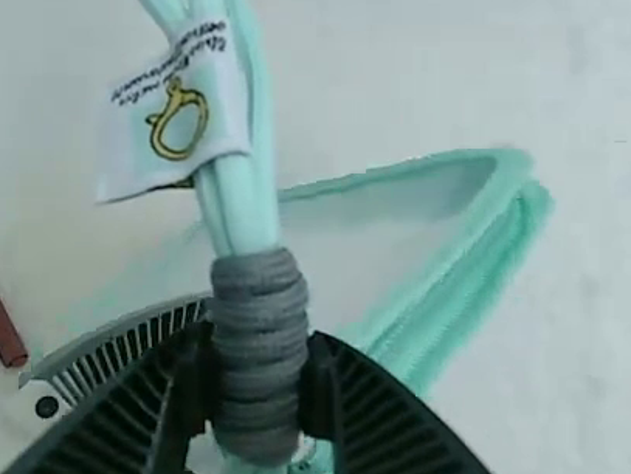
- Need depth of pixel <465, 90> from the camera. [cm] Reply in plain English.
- Measured from the camera, pixel <465, 90> is 36.2 cm away.
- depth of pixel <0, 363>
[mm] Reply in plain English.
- The distance between the lens and pixel <0, 363> is 343 mm.
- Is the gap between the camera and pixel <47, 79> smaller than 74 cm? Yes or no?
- Yes.
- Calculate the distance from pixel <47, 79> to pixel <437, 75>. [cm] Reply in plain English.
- The distance from pixel <47, 79> to pixel <437, 75> is 21.3 cm.
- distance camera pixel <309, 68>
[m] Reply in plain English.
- The estimated depth of pixel <309, 68> from the camera is 0.372 m.
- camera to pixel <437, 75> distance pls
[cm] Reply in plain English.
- Along the camera's viewing axis, pixel <437, 75> is 36.5 cm out.
